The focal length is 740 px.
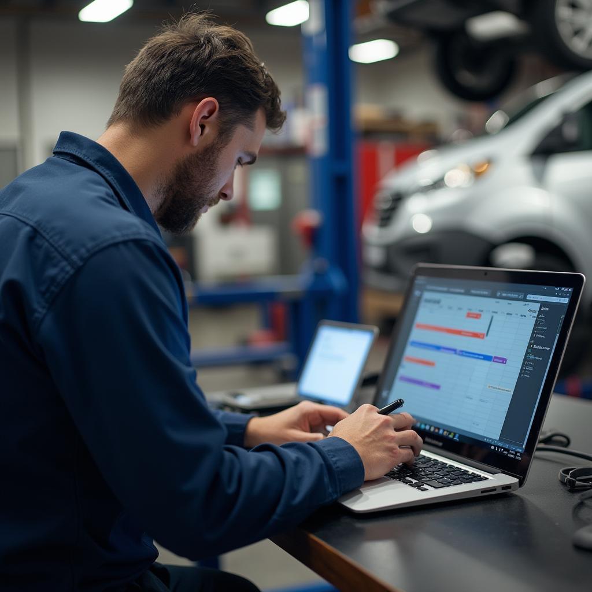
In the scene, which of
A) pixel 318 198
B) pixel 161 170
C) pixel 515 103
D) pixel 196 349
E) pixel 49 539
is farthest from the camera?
pixel 515 103

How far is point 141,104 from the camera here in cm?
107

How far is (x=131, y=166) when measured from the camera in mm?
1060

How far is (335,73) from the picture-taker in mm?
3674

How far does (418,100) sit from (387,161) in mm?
2230

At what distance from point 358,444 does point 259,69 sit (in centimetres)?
59

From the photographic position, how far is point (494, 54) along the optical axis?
5094 mm

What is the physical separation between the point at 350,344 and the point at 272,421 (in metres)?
0.41

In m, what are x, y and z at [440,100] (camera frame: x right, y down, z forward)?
(2.06, -2.79, 10.55)

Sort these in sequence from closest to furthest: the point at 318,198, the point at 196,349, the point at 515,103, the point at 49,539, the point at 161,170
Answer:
1. the point at 49,539
2. the point at 161,170
3. the point at 318,198
4. the point at 196,349
5. the point at 515,103

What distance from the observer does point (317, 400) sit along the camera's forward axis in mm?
1608

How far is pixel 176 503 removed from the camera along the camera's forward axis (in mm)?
783

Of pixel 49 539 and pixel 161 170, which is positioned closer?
pixel 49 539

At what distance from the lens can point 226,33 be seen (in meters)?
1.13

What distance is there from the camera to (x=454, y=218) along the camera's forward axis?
14.4 feet

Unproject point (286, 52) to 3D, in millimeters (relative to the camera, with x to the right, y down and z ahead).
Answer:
(-136, -3472, 10539)

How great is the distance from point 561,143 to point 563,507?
344 centimetres

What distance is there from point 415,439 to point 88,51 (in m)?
9.50

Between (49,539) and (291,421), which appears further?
(291,421)

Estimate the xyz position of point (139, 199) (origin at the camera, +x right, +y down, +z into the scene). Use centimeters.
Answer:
(-22, -13, 102)

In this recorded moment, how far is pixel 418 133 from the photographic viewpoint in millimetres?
9867

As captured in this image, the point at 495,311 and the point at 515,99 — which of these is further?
the point at 515,99

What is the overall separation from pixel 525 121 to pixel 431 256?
0.98 metres
